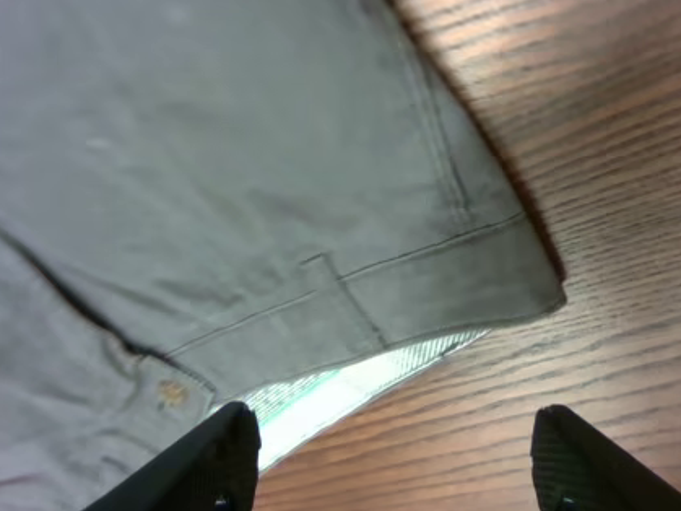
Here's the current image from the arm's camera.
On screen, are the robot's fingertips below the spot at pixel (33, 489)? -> no
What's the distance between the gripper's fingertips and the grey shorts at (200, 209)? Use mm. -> 166
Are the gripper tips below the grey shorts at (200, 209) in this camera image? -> yes
